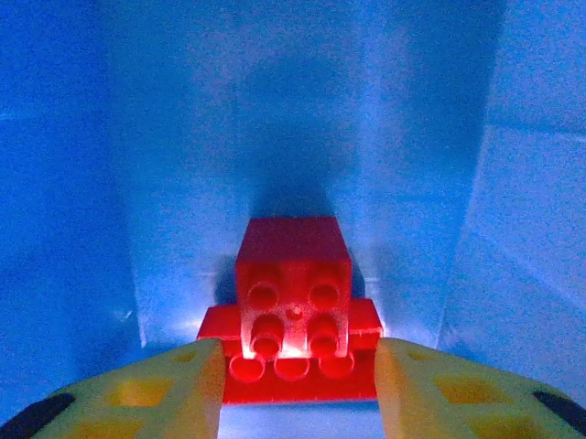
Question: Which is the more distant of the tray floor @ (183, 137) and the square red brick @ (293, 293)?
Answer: The tray floor lies farther out.

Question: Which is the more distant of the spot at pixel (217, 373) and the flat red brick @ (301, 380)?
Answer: The flat red brick @ (301, 380) lies farther out.

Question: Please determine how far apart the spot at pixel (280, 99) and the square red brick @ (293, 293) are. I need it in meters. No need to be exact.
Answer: 0.06 m

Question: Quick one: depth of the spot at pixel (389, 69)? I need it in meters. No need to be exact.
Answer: Roughly 0.11 m.

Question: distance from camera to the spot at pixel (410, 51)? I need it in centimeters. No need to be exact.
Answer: Its depth is about 11 cm.

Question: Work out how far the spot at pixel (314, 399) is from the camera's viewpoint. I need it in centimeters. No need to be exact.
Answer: Maybe 13 cm.

